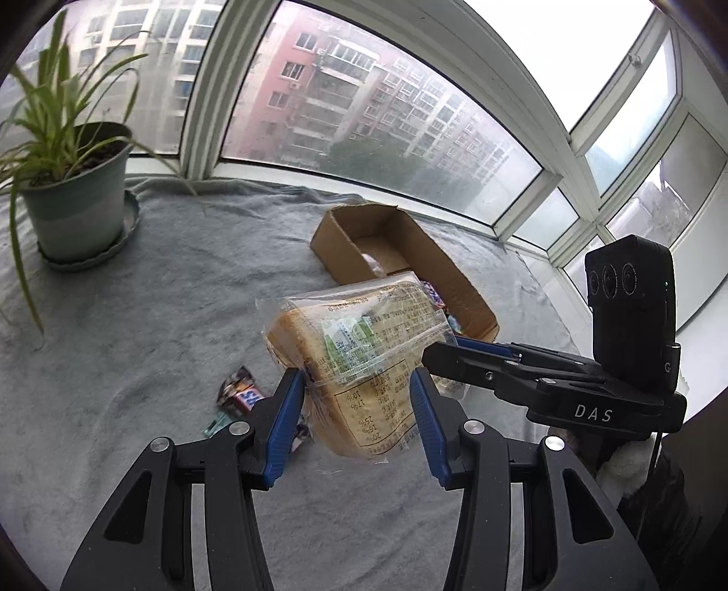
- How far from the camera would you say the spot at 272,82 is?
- 29.9 cm or so.
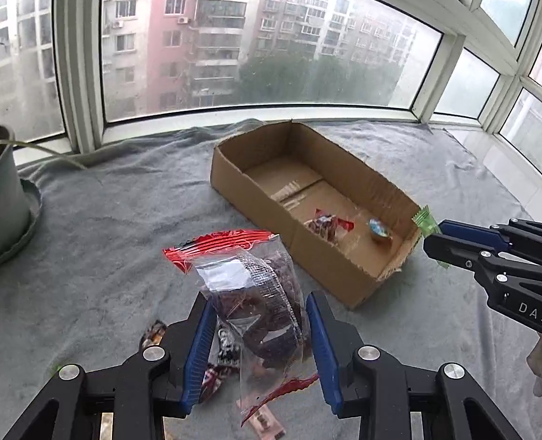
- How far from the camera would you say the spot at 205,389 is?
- 20.8 cm or so.
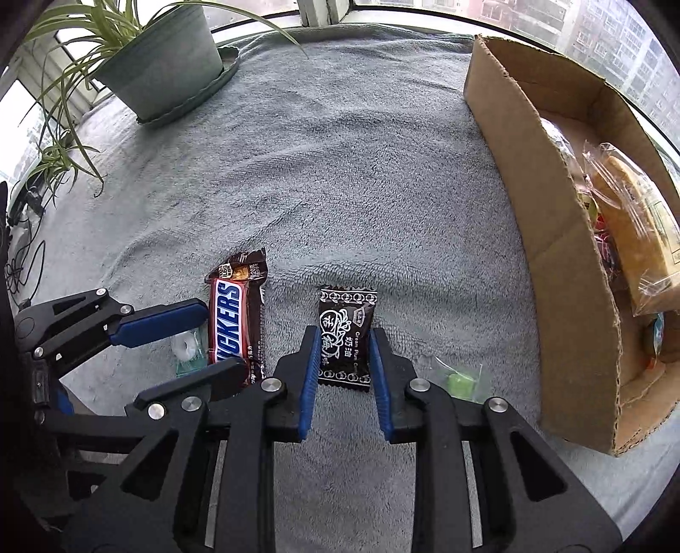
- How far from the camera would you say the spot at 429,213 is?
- 13.9 cm or so.
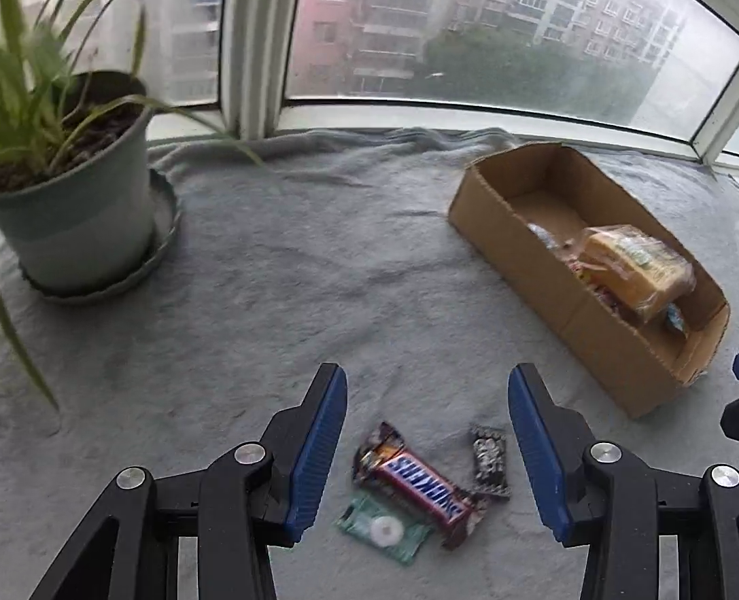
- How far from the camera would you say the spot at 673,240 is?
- 33.6 cm or so.
